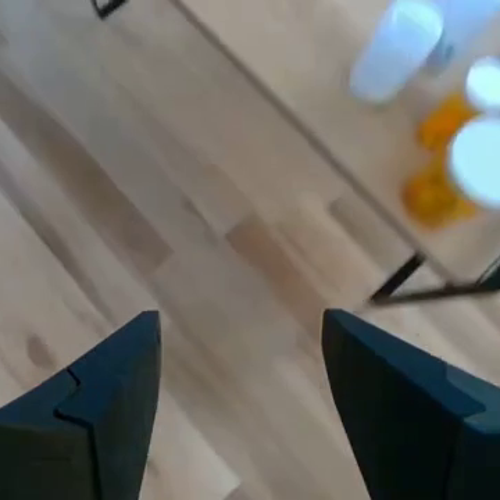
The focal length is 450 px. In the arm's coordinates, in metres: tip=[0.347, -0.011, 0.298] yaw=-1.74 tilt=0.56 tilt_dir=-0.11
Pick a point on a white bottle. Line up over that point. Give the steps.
White bottle: at (393, 57)
Going straight down, the gripper lands at: (229, 338)
Error right in the image: about 0.089 m
Error up in the image: about 0.151 m
Image right, in the arm's axes = (cos(yaw), sin(yaw)) = (cos(-1.74), sin(-1.74)) = (-0.168, -0.986)
Image up, in the arm's axes = (-sin(yaw), cos(yaw)) = (0.986, -0.168)
Move = error right * image right + error up * image up = 0.089 * (-0.168, -0.986) + 0.151 * (0.986, -0.168) = (0.134, -0.113) m
New position = tip + move = (0.347, -0.011) + (0.134, -0.113) = (0.481, -0.124) m
Length of the move = sqrt(0.134^2 + (-0.113)^2) = 0.175 m
Lined up before the move (within 0.02 m)? 0.175 >= 0.02, so no
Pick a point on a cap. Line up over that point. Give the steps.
Cap: at (497, 154)
Going straight down, the gripper lands at: (229, 338)
Error right in the image: about 0.127 m
Error up in the image: about 0.087 m
Image right, in the arm's axes = (cos(yaw), sin(yaw)) = (cos(-1.74), sin(-1.74)) = (-0.168, -0.986)
Image up, in the arm's axes = (-sin(yaw), cos(yaw)) = (0.986, -0.168)
Move = error right * image right + error up * image up = 0.127 * (-0.168, -0.986) + 0.087 * (0.986, -0.168) = (0.064, -0.140) m
New position = tip + move = (0.347, -0.011) + (0.064, -0.140) = (0.411, -0.151) m
Length of the move = sqrt(0.064^2 + (-0.140)^2) = 0.154 m
Lined up before the move (within 0.02 m)? 0.154 >= 0.02, so no
